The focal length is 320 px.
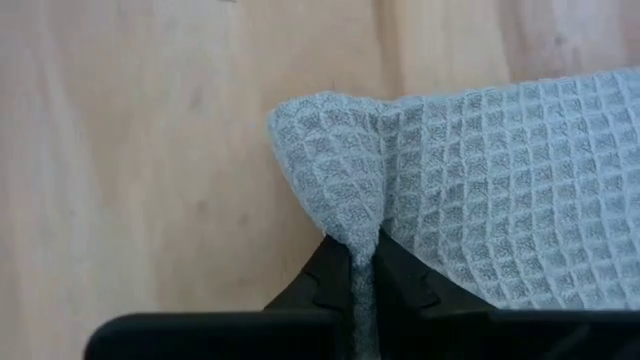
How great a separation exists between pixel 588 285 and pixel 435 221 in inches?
2.26

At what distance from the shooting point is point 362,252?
0.292ft

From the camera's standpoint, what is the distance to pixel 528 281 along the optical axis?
0.108 meters

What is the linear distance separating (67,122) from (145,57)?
0.035 m

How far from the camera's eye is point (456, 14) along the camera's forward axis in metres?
0.117

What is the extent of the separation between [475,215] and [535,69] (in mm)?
59

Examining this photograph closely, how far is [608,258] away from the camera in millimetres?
110

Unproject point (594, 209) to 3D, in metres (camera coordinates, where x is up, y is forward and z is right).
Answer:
(-0.009, 0.111, 0.094)

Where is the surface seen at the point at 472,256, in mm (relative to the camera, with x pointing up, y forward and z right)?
(-24, 108, 50)

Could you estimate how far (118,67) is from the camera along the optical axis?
0.112 meters

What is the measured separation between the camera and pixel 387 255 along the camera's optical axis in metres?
0.083

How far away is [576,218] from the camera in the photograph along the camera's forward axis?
0.110 m

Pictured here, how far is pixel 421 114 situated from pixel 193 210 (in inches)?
3.32

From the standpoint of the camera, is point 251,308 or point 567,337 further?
point 251,308

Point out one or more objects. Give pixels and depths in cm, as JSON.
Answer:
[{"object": "grey cloth", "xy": [362, 235], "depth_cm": 9.2}]

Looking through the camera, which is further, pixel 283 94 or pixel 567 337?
pixel 283 94

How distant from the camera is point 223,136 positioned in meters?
0.113
